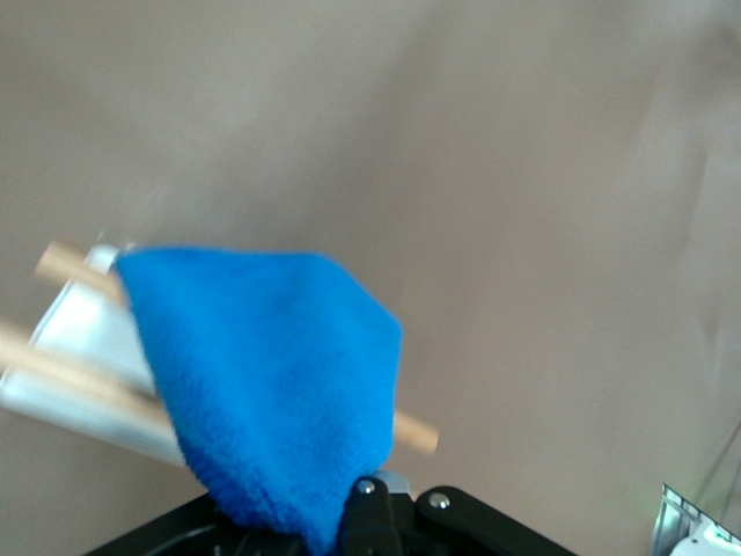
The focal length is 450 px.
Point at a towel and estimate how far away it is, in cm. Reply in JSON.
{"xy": [271, 352], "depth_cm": 16.3}
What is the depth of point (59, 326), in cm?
28.9
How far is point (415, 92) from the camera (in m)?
0.456
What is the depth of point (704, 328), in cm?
65.1
